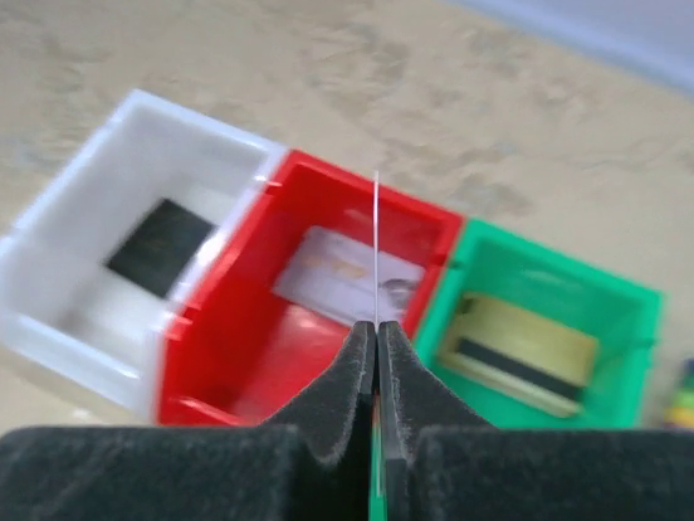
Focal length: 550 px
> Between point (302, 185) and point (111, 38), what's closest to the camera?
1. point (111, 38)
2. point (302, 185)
2. point (302, 185)
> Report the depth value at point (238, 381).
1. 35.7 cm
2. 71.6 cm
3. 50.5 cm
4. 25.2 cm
1. 35.7 cm
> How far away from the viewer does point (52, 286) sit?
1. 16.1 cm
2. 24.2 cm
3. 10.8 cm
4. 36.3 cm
4. 36.3 cm
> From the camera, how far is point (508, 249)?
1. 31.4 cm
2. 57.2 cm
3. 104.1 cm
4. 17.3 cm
1. 31.4 cm
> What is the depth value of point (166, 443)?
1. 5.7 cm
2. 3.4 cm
2. 3.4 cm
